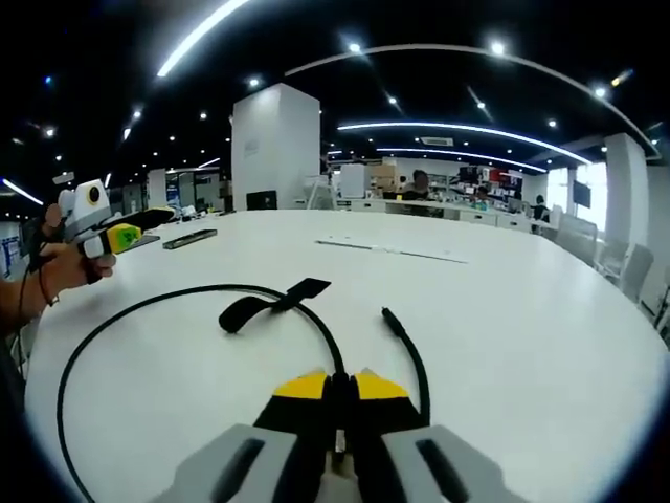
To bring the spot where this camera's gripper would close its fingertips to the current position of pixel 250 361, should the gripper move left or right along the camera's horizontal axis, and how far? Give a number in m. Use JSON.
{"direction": "left", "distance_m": 0.073}

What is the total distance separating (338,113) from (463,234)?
184.32 inches

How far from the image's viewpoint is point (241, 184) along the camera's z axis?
2.908 m

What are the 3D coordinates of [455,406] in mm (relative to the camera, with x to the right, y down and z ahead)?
(69, 81, 96)

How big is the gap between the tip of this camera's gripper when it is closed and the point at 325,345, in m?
0.037

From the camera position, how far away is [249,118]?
2541 millimetres

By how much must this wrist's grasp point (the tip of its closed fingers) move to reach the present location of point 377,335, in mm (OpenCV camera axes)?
(20, -1, 39)

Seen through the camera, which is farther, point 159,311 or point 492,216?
point 492,216

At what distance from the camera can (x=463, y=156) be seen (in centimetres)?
485.6

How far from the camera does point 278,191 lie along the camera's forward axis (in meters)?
2.713

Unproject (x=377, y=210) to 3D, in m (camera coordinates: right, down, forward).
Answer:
(0.430, -0.620, 2.290)

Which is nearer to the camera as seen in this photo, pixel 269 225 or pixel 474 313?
pixel 474 313

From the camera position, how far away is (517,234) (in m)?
0.643

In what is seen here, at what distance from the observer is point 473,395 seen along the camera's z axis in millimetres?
100

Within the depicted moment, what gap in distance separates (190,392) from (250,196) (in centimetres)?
299.6

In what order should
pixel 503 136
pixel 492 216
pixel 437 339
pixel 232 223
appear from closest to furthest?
pixel 437 339 < pixel 232 223 < pixel 492 216 < pixel 503 136

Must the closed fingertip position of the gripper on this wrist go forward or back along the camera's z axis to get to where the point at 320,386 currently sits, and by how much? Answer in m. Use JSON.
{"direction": "back", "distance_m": 0.037}

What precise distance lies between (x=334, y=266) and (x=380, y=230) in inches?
12.02

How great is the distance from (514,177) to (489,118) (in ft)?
4.635

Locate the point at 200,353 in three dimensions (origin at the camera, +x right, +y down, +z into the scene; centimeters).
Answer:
(-10.6, 6.7, 13.8)

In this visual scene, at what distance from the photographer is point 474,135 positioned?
4.050 metres

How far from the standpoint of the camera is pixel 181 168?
15.596ft

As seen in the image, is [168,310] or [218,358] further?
[168,310]

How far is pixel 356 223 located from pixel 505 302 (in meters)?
0.521

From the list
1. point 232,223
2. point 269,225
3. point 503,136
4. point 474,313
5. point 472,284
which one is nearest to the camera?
point 474,313

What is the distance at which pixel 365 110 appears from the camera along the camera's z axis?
374.3 centimetres

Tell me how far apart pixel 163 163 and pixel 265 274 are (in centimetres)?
689.3
